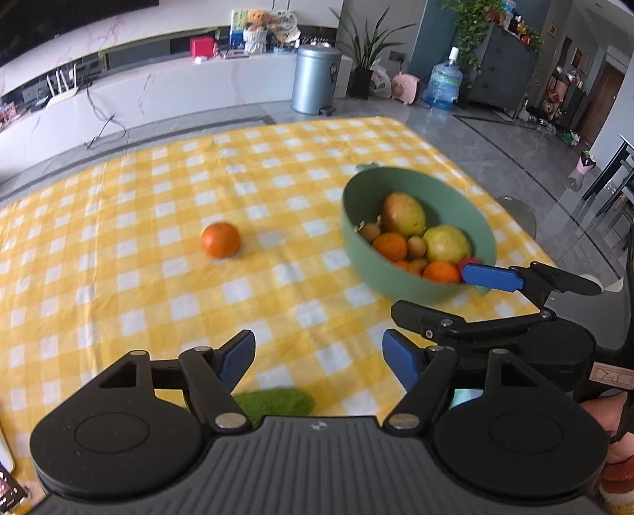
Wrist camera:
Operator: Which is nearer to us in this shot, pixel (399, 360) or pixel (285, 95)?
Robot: Pixel (399, 360)
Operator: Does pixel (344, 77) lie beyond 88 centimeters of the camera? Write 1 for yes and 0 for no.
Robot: 1
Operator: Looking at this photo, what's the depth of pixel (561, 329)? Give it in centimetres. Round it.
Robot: 12 centimeters
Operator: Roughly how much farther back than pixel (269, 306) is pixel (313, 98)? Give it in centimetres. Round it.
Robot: 118 centimeters
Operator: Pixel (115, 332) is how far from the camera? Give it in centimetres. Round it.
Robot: 26 centimeters
